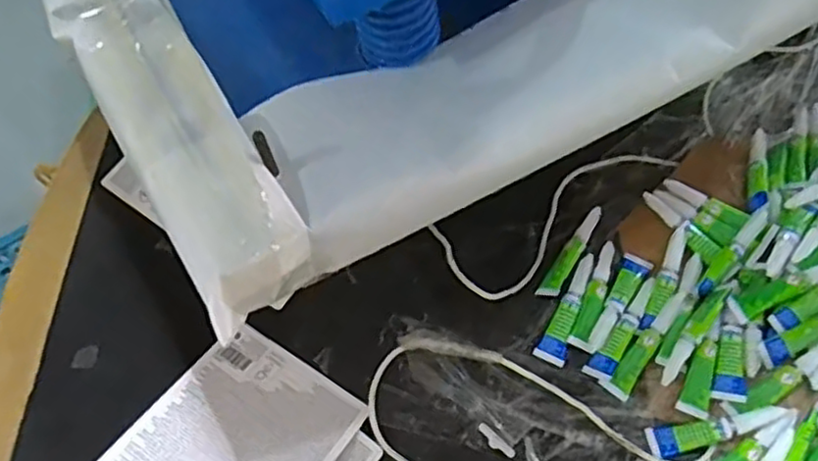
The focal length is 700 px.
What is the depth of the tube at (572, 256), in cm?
50.0
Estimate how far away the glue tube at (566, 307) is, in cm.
48.1
